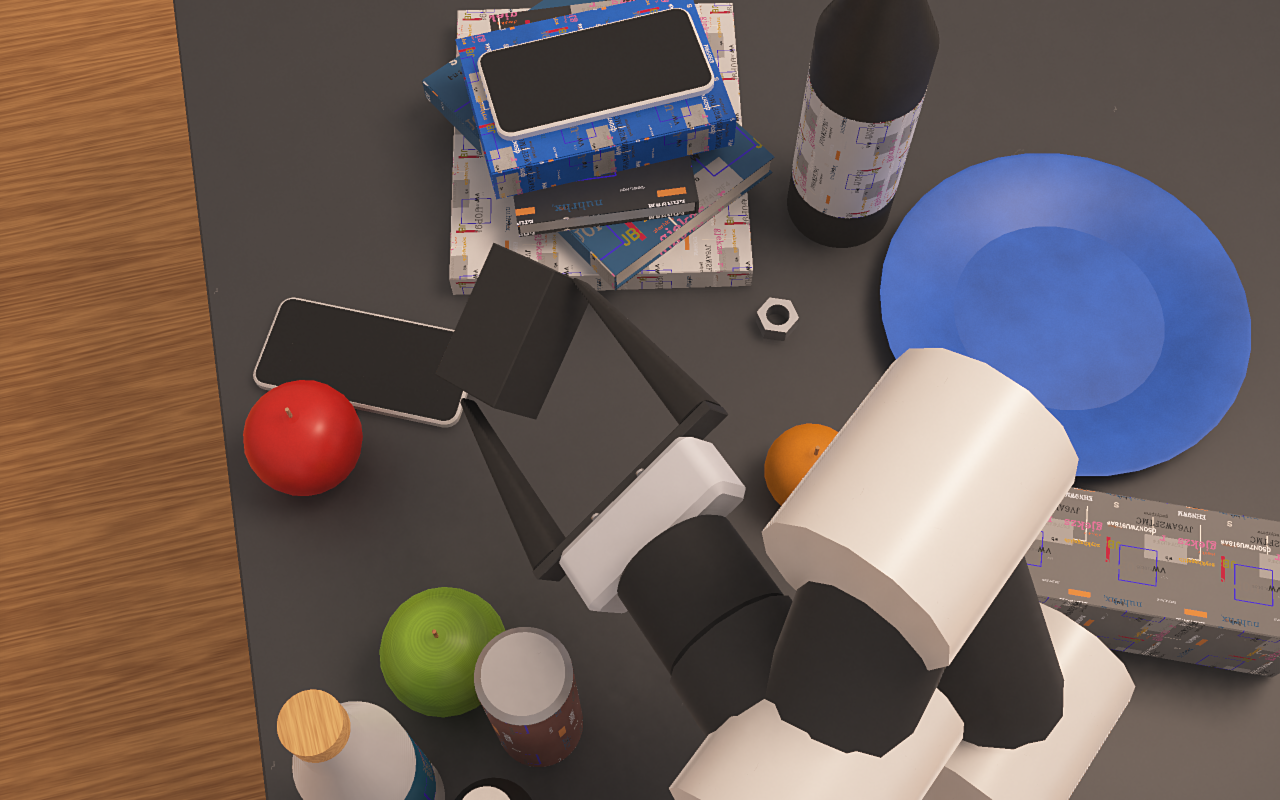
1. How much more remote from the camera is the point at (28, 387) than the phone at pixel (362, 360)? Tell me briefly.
69.8 centimetres, approximately.
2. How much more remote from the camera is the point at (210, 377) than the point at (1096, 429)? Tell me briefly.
72.8 centimetres, approximately.
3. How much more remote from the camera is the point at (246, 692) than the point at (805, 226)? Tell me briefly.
50.1 centimetres, approximately.
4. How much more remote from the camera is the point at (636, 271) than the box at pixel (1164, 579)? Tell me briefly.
15.1 centimetres, approximately.
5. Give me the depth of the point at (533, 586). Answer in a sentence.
That's 88.0 centimetres.
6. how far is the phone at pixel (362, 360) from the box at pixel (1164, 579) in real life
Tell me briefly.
Around 53.7 centimetres, point to point.
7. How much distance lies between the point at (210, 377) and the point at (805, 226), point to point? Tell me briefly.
Roughly 92.5 centimetres.
